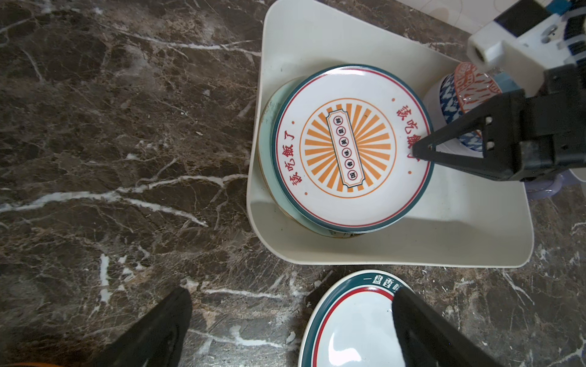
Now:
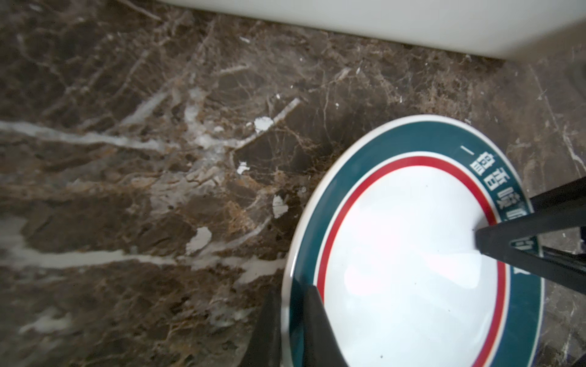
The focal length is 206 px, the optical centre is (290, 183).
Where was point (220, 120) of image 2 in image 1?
[301, 283]
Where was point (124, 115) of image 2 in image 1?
[270, 284]
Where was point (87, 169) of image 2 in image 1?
[258, 307]
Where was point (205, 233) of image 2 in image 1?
[293, 334]
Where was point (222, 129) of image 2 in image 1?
[301, 287]
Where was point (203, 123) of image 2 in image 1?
[295, 285]
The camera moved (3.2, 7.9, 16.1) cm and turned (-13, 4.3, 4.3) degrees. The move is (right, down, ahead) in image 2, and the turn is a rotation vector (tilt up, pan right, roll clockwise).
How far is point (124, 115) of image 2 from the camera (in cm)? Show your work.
Same point in image 1: (270, 284)
Lens distortion: small, but non-square pixels can throw off triangulation
Estimated depth ≈ 8.2 cm
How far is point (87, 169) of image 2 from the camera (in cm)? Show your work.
Same point in image 1: (258, 307)
Lens distortion: small, but non-square pixels can throw off triangulation
Estimated depth ≈ 7.7 cm
